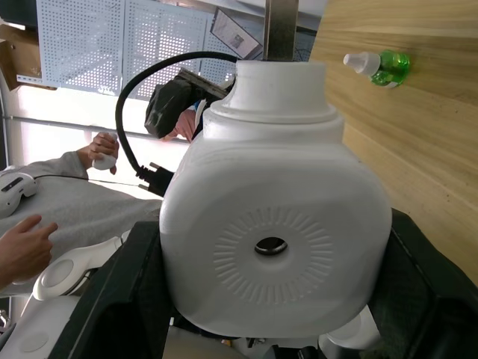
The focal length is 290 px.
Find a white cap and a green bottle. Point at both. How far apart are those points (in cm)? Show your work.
White cap: at (366, 63), depth: about 36.5 cm
Green bottle: at (387, 69), depth: about 36.9 cm
Difference across the image: about 2.9 cm
Depth difference = 36.9 - 36.5 = 0.4 cm
Straight-line distance = sqrt(difference across the image^2 + depth difference^2) = sqrt(2.9^2 + 0.4^2) = 2.9 cm
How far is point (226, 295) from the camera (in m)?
0.078
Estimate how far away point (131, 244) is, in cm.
7.1
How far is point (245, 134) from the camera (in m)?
0.068
